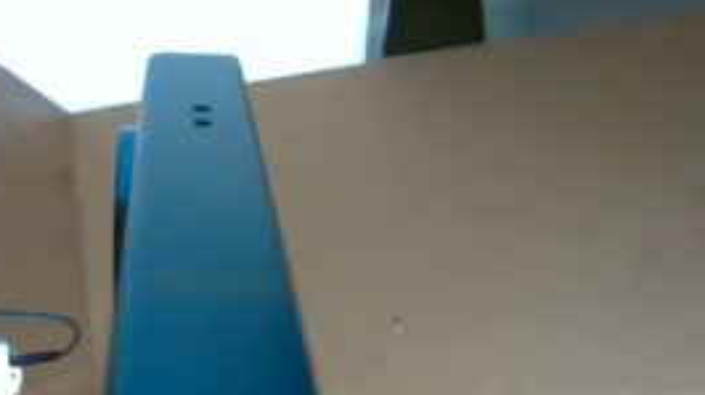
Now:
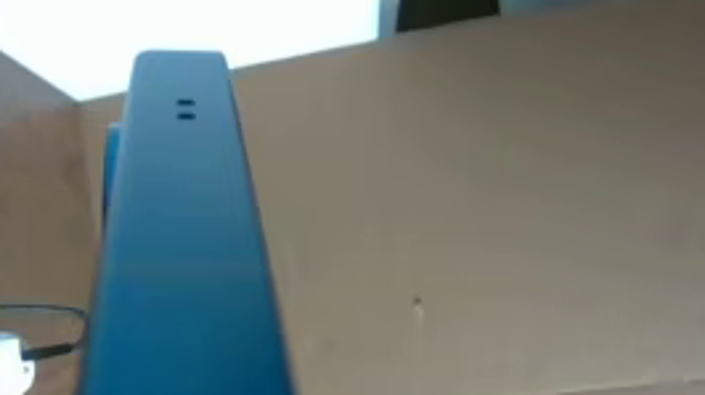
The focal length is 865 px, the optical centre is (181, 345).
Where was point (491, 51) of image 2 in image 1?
[478, 78]
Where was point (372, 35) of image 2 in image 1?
[359, 59]
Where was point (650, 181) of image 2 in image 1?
[625, 209]
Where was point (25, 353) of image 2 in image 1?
[13, 359]
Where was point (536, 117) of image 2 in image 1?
[517, 144]
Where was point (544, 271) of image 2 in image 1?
[521, 294]
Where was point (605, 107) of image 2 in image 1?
[583, 136]
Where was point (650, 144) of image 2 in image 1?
[626, 173]
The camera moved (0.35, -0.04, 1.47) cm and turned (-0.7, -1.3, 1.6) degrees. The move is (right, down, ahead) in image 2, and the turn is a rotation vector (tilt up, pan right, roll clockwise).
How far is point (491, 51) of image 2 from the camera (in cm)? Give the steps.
In image 1: (478, 78)
Lens distortion: small
Without the rotation = (478, 78) rotated by (0.7, 1.3, -1.6) degrees = (493, 56)
Parallax in y = 56 - 51 = 5 px, too small to triangulate
Estimated depth ≈ 90.7 cm
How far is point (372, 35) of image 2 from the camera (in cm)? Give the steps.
In image 1: (359, 59)
Lens distortion: small
Without the rotation = (359, 59) rotated by (0.7, 1.3, -1.6) degrees = (372, 41)
Parallax in y = 41 - 35 = 6 px, too small to triangulate
Estimated depth ≈ 93.1 cm
